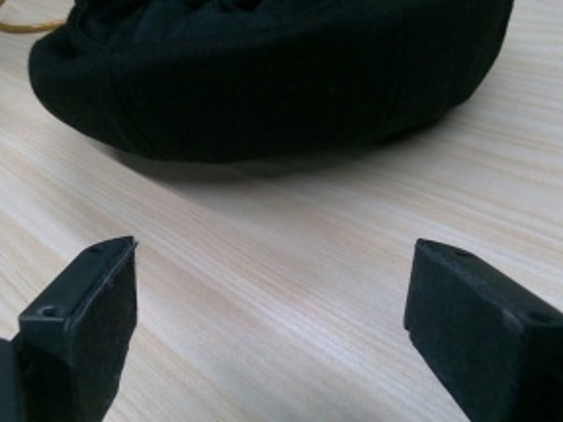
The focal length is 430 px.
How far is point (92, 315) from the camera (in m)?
0.073
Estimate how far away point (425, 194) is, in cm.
17.7
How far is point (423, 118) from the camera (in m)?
0.180
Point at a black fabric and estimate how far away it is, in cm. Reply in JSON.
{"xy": [212, 81], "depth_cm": 14.7}
